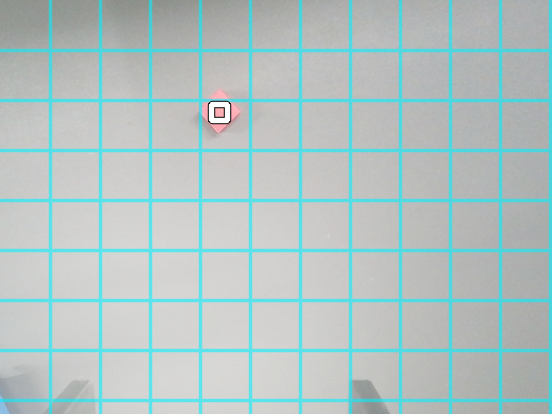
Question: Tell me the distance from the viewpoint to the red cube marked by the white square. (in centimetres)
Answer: 51.4 centimeters.

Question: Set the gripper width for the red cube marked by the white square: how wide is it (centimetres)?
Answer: 3.9 centimeters.

